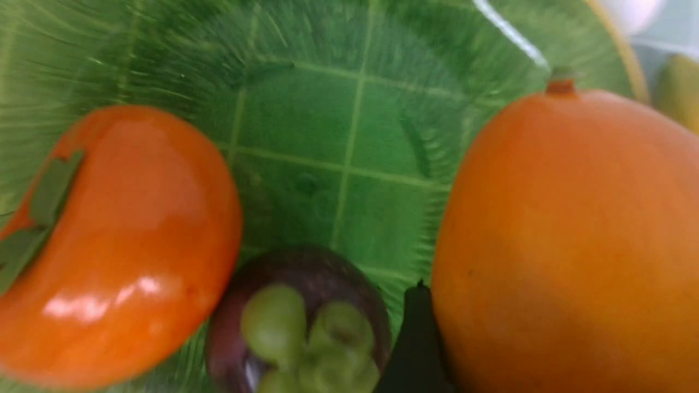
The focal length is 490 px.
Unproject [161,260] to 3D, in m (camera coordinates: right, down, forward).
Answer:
(-0.055, 0.015, 0.136)

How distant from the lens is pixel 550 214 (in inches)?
3.04

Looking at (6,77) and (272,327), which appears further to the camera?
(6,77)

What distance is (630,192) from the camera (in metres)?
0.075

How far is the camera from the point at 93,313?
0.129 m

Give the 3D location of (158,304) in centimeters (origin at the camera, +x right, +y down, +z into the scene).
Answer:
(-5.5, 2.7, 13.6)

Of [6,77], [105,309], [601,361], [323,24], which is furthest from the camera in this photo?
[323,24]

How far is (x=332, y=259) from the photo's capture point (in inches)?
6.65

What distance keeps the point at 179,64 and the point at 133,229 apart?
107 millimetres

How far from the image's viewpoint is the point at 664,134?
8.4 centimetres

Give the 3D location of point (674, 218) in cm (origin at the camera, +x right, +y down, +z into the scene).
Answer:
(4.6, 0.2, 7.3)

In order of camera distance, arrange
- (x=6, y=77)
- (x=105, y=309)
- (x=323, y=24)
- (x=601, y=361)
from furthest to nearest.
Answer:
(x=323, y=24) > (x=6, y=77) > (x=105, y=309) > (x=601, y=361)

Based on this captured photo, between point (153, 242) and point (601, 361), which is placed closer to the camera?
point (601, 361)

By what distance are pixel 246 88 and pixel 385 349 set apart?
0.418 feet

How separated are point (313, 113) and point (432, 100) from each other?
0.175ft

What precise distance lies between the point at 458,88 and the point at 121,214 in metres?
0.150

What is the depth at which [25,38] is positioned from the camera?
18.4 centimetres

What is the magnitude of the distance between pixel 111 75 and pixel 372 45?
0.111 m

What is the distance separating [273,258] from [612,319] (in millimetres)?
115

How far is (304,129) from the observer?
0.218 m

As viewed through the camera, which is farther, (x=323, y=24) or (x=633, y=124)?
(x=323, y=24)

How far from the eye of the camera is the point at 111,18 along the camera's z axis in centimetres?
19.8

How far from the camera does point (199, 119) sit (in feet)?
0.703
